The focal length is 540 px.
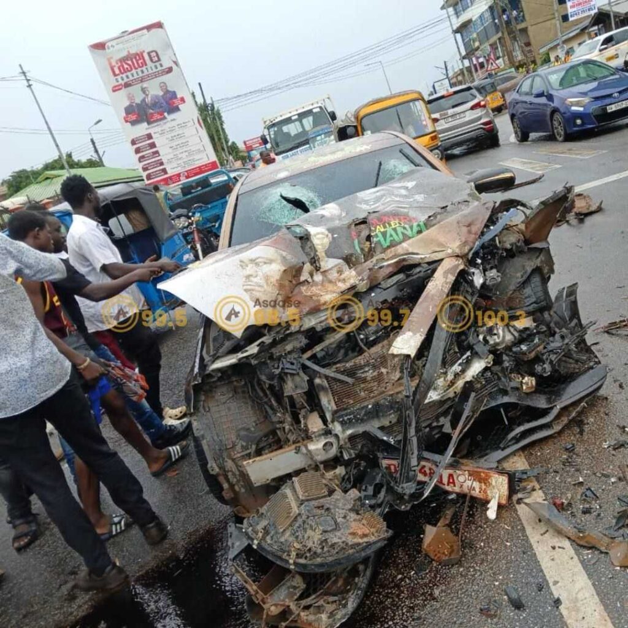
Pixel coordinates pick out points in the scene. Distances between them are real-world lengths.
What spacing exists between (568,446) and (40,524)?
143 inches

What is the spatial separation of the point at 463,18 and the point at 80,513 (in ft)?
242

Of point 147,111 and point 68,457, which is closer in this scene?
point 68,457

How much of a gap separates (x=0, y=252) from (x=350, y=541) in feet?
6.83

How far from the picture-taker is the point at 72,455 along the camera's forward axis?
144 inches

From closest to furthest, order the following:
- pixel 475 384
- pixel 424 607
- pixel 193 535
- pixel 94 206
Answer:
pixel 424 607 < pixel 475 384 < pixel 193 535 < pixel 94 206

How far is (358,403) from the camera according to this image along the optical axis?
250 centimetres

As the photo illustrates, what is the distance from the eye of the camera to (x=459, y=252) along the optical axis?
8.86ft

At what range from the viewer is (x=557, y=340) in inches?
111

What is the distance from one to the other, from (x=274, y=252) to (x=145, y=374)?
195cm

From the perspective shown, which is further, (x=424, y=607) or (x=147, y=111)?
(x=147, y=111)

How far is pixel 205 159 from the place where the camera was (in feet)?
36.9

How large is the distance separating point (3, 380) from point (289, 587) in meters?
1.61

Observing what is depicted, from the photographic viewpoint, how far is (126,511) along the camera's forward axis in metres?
3.18

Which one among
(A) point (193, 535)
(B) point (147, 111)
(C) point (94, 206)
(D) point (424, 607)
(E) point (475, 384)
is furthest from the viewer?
(B) point (147, 111)

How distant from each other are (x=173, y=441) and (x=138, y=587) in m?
1.48

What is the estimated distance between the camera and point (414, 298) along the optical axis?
279cm

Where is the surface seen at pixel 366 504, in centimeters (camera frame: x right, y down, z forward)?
(23, 83, 236)

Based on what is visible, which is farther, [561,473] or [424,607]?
[561,473]

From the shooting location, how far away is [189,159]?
11148mm

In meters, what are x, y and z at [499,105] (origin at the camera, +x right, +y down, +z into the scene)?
(7.94, -8.94, 23.19)

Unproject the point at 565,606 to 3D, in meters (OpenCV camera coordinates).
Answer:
(0.93, 1.09, 2.02)

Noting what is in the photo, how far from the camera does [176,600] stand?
2.77 meters
